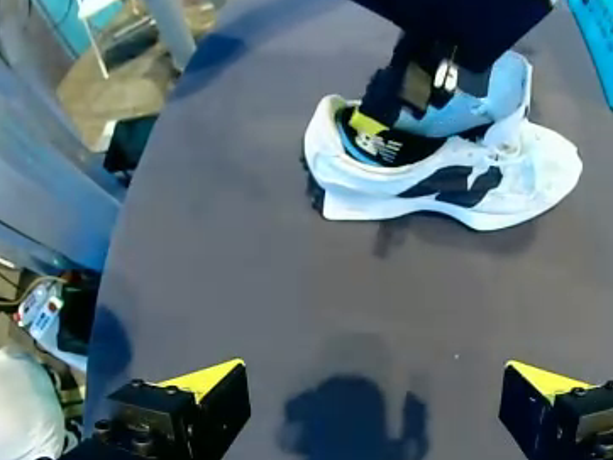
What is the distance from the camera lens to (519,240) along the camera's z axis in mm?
323

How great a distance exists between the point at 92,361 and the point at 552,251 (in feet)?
1.76

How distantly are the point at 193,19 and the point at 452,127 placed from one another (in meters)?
2.05

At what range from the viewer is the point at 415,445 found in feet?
0.89

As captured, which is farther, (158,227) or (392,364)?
(158,227)

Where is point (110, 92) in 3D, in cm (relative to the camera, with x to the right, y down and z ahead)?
(-110.6, -73.9, 164.4)

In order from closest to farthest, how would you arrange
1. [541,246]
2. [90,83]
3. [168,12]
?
[541,246]
[168,12]
[90,83]

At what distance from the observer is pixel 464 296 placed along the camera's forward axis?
31.3cm

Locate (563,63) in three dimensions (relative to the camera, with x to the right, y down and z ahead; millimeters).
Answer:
(382, -269, 403)

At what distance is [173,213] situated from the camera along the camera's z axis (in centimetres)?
39.3

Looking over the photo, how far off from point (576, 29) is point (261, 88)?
563mm

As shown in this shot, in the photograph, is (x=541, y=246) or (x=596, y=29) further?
(x=596, y=29)

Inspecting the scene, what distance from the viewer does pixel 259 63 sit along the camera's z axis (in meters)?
0.46

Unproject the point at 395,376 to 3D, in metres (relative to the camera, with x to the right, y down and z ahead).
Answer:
(0.077, 0.134, 0.299)

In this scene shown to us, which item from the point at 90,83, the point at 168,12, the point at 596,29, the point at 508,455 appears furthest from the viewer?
the point at 90,83

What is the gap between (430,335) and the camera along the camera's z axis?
0.31 meters

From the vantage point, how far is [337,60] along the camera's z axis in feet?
1.45

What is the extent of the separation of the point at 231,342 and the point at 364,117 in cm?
23.9

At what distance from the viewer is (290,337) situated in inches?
12.84

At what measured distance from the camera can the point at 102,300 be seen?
370 millimetres

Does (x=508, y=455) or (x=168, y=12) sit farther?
(x=168, y=12)

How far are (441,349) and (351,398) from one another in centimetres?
9.5

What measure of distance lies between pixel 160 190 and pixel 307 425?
0.31m
